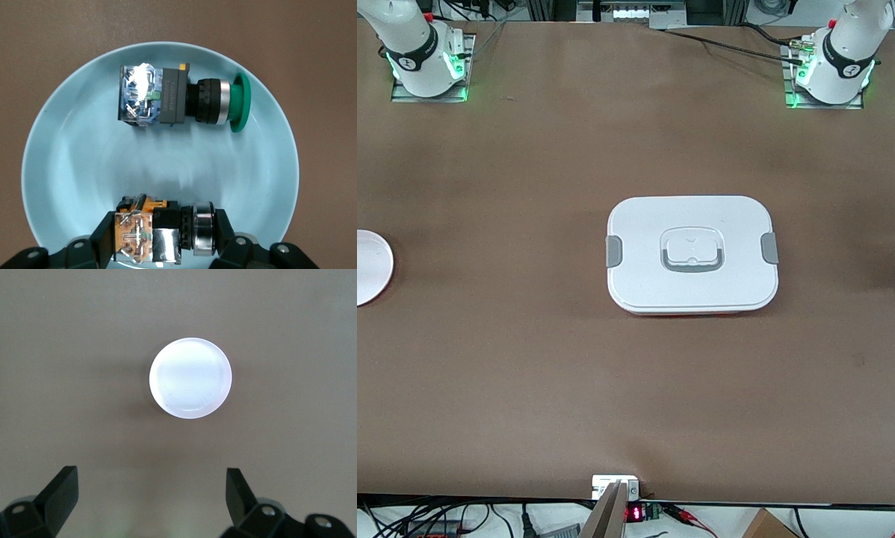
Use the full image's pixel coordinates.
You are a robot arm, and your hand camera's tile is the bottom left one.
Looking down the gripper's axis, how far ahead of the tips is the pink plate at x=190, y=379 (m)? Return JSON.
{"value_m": 0.422}

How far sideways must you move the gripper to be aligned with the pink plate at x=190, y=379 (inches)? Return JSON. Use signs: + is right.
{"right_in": 2.4}

